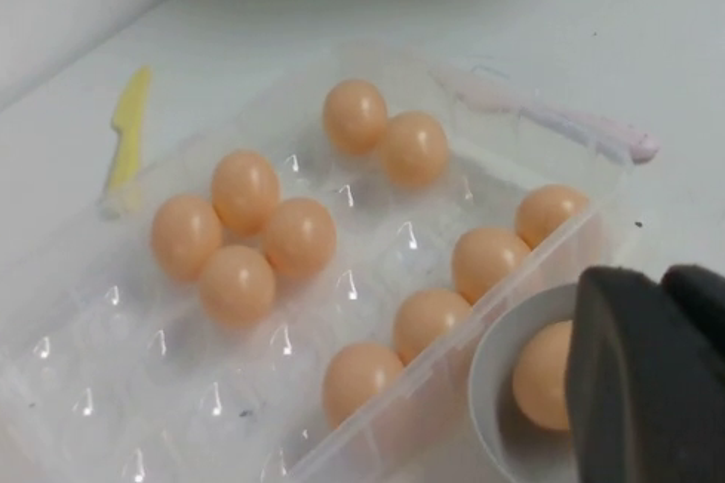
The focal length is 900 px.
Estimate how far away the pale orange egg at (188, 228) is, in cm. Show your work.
Physical size ≈ 4.6 cm
Edge pixels: (160, 266), (208, 202)
Size in the image = √((208 - 160)² + (266 - 202)²) = 80 px
Depth = focal length × physical size / size in the image = 900 × 4.6 / 80 = 51.8 cm
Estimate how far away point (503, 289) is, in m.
0.403
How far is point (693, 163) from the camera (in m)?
0.498
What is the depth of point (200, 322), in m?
0.501
